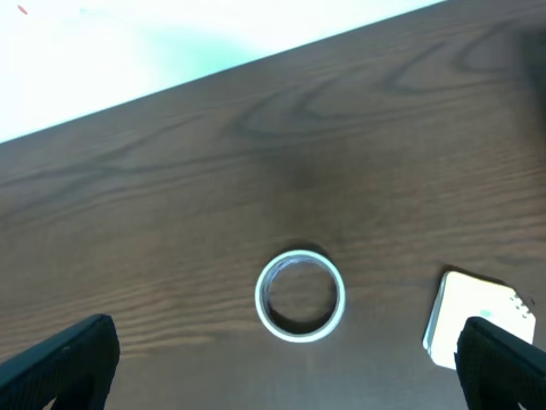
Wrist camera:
<question>Which is the far one, the point at (30, 88) or the point at (530, 197)?</question>
<answer>the point at (30, 88)</answer>
<question>Need the closer of the point at (205, 338) and the point at (377, 73) to the camera.</question>
<answer>the point at (205, 338)</answer>
<question>What's the range from the camera to the point at (389, 245)? [m]</question>
<answer>0.389 m</answer>
